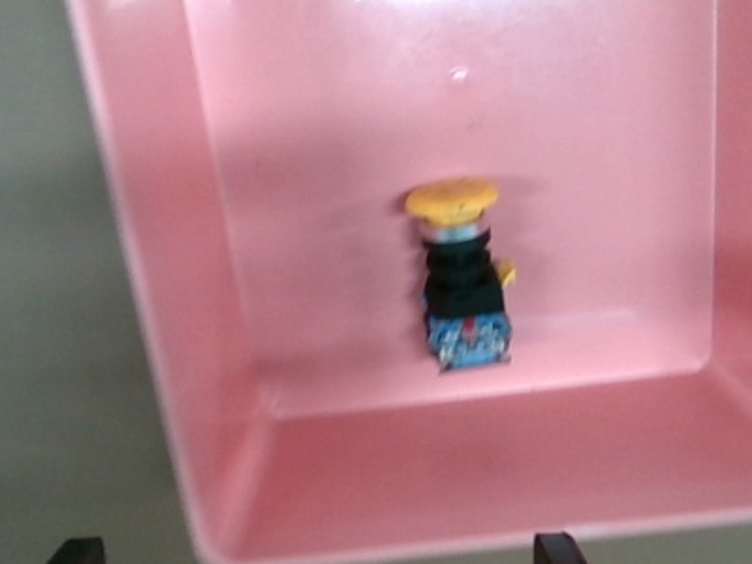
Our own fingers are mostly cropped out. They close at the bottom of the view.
Distance and direction, both horizontal and vertical, from the gripper's aim to the pink tray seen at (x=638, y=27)? Tell me briefly.
The offset is 125 millimetres right and 149 millimetres up.
how far forward along the gripper's pointing direction is the pink tray relative to the finger tips
Tell me briefly.
Close to 155 millimetres.
